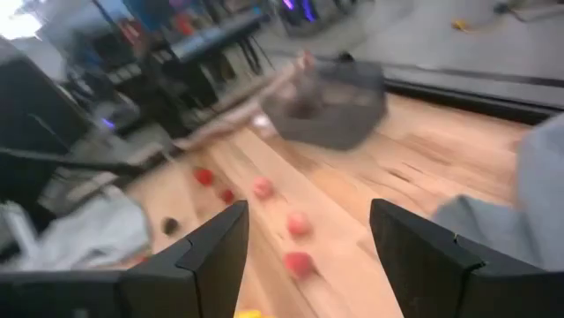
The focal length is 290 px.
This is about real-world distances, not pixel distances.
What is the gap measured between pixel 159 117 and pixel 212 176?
0.223m

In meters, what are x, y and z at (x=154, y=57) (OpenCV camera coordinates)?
(-0.230, -0.185, 0.510)

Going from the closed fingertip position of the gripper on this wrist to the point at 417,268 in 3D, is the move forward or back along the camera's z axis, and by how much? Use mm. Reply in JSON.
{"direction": "back", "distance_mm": 35}

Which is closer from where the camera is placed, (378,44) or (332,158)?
(332,158)

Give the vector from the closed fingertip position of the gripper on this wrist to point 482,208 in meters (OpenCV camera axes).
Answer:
(0.160, 0.022, 0.134)

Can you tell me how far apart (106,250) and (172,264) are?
51.9 cm

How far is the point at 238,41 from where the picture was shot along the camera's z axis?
110.5 cm

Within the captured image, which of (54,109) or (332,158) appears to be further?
(54,109)

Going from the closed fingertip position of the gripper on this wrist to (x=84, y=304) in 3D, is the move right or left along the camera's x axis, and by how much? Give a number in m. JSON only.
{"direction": "left", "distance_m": 0.036}

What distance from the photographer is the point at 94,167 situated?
650 millimetres

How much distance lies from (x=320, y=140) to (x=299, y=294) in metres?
0.250

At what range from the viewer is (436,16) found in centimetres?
303.3

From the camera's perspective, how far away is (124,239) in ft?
1.567

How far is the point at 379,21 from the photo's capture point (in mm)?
3689

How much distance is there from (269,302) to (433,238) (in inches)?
10.34

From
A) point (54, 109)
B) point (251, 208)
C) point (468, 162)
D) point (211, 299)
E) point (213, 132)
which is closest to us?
point (211, 299)

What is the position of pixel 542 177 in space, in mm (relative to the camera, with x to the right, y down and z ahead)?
(213, 14, 233)

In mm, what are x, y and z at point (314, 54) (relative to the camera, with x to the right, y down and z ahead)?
(404, -1396, 3737)

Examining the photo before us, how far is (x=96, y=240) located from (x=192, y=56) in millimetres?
734

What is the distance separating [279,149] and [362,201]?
8.60 inches

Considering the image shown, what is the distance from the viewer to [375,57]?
2848 mm

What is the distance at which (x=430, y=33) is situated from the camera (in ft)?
9.065

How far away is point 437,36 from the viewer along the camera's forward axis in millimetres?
2644

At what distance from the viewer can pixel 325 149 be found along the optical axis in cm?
46.7

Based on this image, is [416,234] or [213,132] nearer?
[416,234]

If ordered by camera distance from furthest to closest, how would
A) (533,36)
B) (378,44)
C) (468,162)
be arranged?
(378,44)
(533,36)
(468,162)

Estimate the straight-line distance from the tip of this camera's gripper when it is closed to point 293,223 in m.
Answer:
0.240
